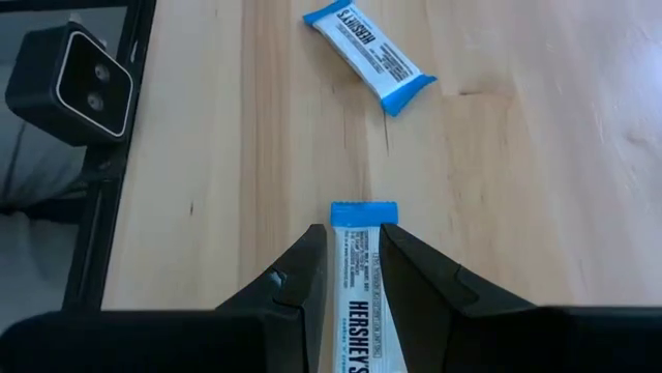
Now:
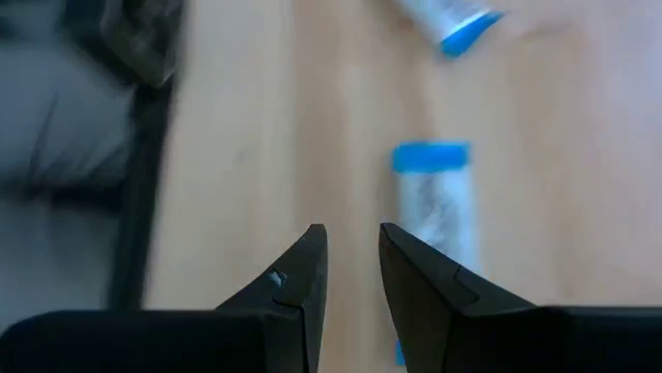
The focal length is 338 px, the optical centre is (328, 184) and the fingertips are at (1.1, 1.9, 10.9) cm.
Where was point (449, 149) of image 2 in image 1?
[380, 207]
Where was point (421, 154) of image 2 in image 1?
[354, 212]
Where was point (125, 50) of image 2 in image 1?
[78, 116]
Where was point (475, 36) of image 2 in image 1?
[409, 97]
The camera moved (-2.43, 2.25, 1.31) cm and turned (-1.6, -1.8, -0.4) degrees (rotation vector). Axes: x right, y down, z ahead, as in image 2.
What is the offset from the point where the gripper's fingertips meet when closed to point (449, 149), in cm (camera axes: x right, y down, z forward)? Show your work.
Same point in image 1: (380, 207)
Lens distortion: small
Corrected for the turn = (380, 207) rotated by (1.6, 1.8, 0.4) degrees = (391, 198)
Disparity in x = 391 − 449 = -58 px
Pixels from centre = 391 − 328 = 63 px
Depth = (focal length × move right − pixels from centre × move ahead) / disparity = (338 × (-2.43) − 63 × 1.31) / (-58) = (-821.34 − 82.53) / (-58) = -903.87 / (-58) = 15.6 cm
Right of the camera = (x − centre x) × depth / focal length = (449 − 328) × 15.6 / 338 = 5.6 cm
Down from the camera = (y − centre y) × depth / focal length = (149 − 184) × 15.6 / 338 = -1.6 cm
Offset = (right, down, depth) − fingertips = (5.6, -1.6, 15.6) − (1.1, 1.9, 10.9) = (4.5, -3.5, 4.7) cm
Would closing now pinch that exact spot? no
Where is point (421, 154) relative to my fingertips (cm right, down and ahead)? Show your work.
Same point in image 1: (354, 212)
Lens distortion: small
Corrected for the turn = (354, 212) rotated by (1.6, 1.8, 0.4) degrees = (364, 203)
Disparity in x = 364 − 421 = -57 px
Pixels from centre = 364 − 328 = 36 px
Depth = (focal length × move right − pixels from centre × move ahead) / disparity = (338 × (-2.43) − 36 × 1.31) / (-57) = (-821.34 − 47.16) / (-57) = -868.5 / (-57) = 15.2 cm
Right of the camera = (x − centre x) × depth / focal length = (421 − 328) × 15.2 / 338 = 4.2 cm
Down from the camera = (y − centre y) × depth / focal length = (154 − 184) × 15.2 / 338 = -1.3 cm
Offset = (right, down, depth) − fingertips = (4.2, -1.3, 15.2) − (1.1, 1.9, 10.9) = (3.1, -3.2, 4.3) cm
Would closing now pinch that exact spot? no
